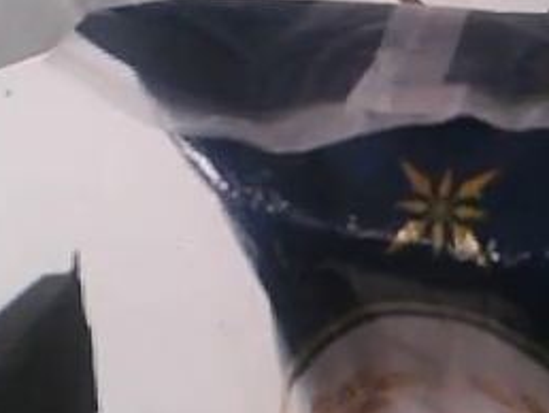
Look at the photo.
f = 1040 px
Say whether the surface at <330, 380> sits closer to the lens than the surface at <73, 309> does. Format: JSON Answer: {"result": false}
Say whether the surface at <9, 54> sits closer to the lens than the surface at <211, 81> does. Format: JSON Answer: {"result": false}
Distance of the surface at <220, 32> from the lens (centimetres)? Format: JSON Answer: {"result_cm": 14.0}
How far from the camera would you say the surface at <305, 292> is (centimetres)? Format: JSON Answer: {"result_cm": 13.0}
